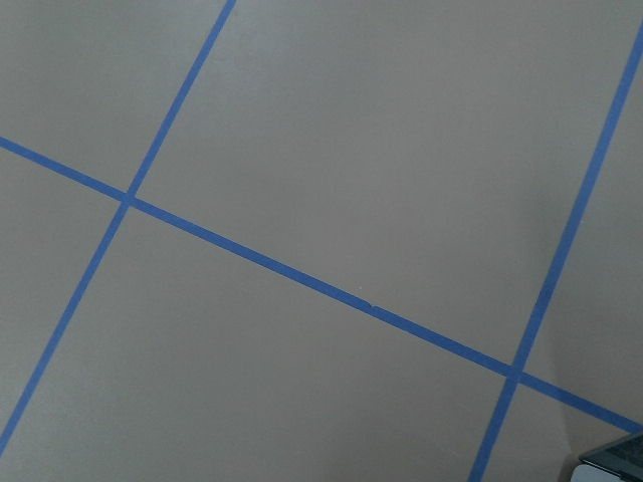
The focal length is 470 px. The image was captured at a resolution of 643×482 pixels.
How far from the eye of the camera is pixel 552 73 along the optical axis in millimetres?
441

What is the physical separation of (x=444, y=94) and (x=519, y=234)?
151mm

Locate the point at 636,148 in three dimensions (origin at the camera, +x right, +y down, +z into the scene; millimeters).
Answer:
(285, -86, 420)

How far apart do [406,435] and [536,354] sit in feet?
0.429

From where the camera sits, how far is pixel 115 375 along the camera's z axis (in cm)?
44.2

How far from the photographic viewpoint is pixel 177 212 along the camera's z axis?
0.464 meters

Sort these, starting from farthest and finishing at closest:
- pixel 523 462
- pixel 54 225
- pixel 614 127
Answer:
1. pixel 54 225
2. pixel 614 127
3. pixel 523 462

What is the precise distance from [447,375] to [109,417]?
1.029 ft

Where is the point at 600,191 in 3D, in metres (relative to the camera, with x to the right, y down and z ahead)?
(0.250, -0.046, 0.417)

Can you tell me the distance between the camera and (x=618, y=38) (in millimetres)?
439

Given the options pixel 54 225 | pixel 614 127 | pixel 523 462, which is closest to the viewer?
pixel 523 462

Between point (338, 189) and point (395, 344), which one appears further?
point (338, 189)

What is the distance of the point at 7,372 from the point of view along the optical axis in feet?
1.494

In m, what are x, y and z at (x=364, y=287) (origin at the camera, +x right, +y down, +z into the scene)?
(0.039, 0.041, 0.428)

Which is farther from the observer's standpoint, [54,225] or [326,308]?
[54,225]

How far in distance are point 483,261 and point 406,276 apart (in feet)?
0.230

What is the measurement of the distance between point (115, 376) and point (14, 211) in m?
0.207

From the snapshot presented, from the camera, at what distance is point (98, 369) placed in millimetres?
445

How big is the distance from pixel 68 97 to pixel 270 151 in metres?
0.235

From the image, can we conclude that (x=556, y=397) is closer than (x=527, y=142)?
Yes

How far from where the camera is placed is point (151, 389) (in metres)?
0.435

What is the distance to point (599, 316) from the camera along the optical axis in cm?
39.9

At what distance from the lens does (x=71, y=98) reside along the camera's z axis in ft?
1.644
